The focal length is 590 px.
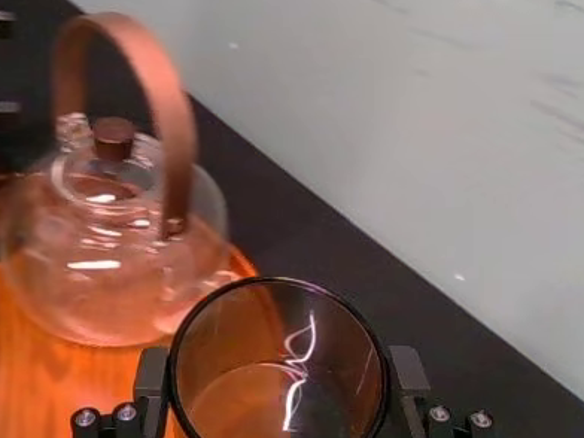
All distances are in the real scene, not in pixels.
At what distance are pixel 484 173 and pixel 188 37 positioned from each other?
353 mm

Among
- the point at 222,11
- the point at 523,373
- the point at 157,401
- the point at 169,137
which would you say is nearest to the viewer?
the point at 157,401

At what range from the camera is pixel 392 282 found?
0.451 m

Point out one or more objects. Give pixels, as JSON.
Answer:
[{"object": "glass", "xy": [277, 380]}]

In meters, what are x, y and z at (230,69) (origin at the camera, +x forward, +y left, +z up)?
(0.570, 0.061, 0.148)

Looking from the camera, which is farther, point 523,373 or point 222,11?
point 222,11

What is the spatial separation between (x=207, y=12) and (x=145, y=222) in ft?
1.064

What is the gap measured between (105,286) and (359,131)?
0.244 meters

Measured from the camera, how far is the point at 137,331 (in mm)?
336

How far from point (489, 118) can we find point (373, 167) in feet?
0.361

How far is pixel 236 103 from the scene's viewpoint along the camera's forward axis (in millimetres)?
579

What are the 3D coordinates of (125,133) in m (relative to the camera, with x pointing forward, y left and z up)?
(0.323, 0.093, 0.048)

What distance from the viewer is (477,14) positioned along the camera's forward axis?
0.369 metres

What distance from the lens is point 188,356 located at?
0.609 feet

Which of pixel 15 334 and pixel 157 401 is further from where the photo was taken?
pixel 15 334

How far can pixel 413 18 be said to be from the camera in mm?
403

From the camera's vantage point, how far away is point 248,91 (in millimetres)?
559

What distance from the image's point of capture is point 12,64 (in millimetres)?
610
